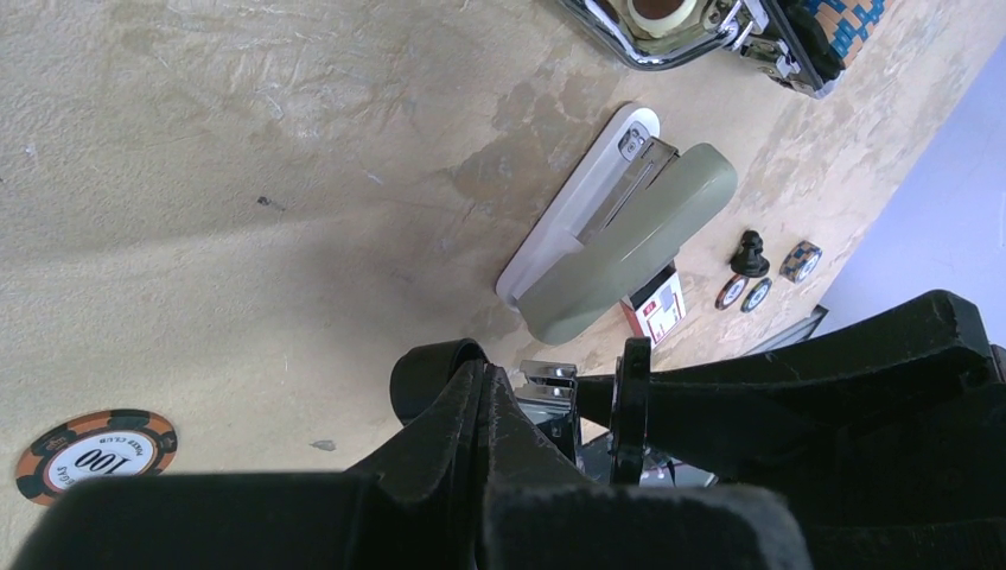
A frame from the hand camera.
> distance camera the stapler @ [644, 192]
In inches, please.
Approx. 7.8 in.
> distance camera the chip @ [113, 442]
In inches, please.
Approx. 6.3 in.
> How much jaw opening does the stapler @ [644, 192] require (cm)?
Approx. 5.4 cm.
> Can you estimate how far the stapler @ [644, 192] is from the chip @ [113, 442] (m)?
Approx. 0.201 m.
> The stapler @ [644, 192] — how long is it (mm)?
Approx. 94 mm.
